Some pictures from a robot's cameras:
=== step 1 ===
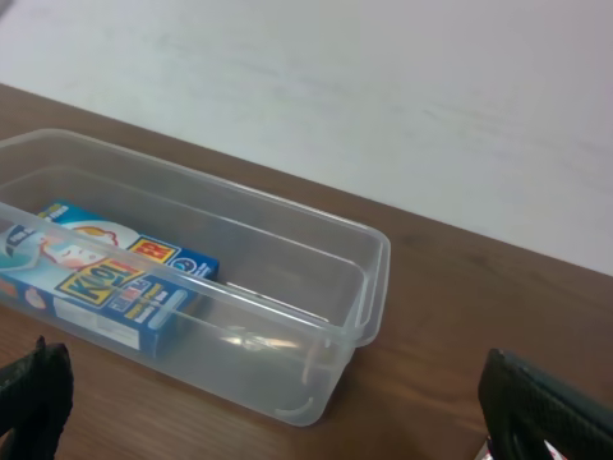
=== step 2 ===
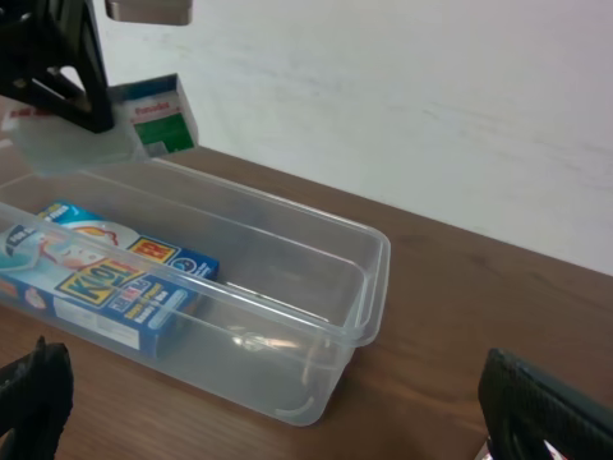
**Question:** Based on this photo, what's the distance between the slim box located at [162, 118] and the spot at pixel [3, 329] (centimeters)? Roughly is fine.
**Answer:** Around 19 centimetres

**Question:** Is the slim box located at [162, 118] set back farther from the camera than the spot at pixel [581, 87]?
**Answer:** Nope

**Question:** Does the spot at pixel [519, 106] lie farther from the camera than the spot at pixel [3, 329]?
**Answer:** Yep

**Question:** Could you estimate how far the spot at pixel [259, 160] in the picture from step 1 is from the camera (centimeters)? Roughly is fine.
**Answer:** Around 65 centimetres

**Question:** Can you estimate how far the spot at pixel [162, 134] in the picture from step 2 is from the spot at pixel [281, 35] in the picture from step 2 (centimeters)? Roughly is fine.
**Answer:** Around 36 centimetres

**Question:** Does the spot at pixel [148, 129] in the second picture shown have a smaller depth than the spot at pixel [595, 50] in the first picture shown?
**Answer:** Yep

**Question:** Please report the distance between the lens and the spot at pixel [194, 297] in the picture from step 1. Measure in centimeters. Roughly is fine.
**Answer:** Around 24 centimetres

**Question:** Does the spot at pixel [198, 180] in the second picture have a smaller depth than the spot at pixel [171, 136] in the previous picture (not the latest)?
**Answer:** Yep

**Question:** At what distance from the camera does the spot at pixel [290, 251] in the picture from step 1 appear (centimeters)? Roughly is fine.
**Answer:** Around 35 centimetres

